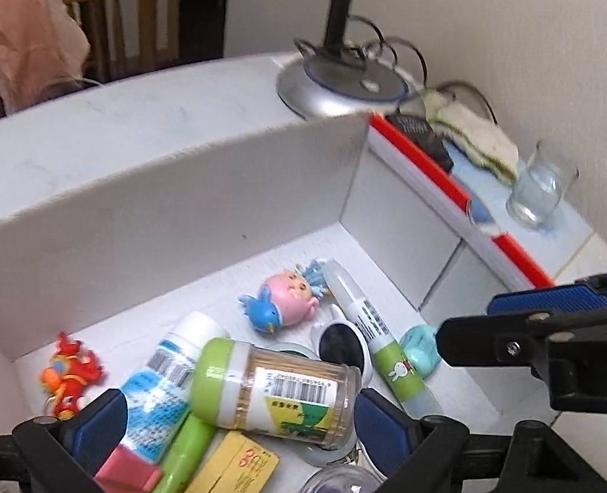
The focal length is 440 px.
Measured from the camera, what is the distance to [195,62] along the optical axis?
81.01 inches

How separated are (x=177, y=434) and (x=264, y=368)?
0.226 ft

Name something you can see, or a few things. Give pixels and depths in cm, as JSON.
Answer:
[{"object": "white cardboard box", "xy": [152, 228], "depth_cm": 24.2}, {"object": "white bottle", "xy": [165, 388], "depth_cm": 21.8}, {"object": "green-capped toothpick jar", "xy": [275, 389], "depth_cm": 19.9}, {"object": "red toy", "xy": [71, 375], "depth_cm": 22.3}]

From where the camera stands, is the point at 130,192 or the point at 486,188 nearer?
the point at 130,192

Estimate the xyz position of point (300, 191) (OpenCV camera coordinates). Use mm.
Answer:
(-1, -38, 305)

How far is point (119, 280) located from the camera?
9.93 inches

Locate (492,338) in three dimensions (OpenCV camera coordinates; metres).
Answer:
(0.070, 0.032, 0.148)

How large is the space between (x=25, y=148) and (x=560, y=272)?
0.55 meters

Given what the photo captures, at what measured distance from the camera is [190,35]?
229.0 cm

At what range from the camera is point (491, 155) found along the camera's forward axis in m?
0.47

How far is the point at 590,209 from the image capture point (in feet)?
1.70

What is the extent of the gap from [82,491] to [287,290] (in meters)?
0.21

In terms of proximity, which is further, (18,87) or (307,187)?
(18,87)

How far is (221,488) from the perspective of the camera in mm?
186

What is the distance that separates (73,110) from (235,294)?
0.30m

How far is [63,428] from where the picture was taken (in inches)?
3.58

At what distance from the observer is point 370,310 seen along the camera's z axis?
0.27 m

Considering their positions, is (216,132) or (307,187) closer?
(307,187)
